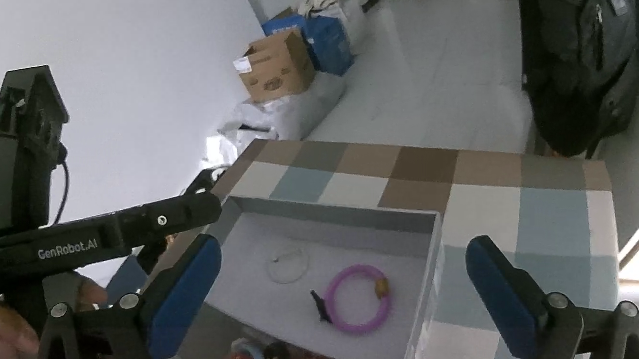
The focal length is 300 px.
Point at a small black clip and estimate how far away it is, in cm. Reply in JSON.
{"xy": [319, 301], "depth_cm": 19.5}
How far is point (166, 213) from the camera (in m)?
0.130
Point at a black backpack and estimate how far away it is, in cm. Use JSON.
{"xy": [581, 40], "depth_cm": 24.6}
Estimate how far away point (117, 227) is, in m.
0.092
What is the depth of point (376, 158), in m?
0.314
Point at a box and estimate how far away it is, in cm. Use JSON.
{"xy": [274, 68], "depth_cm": 110.2}
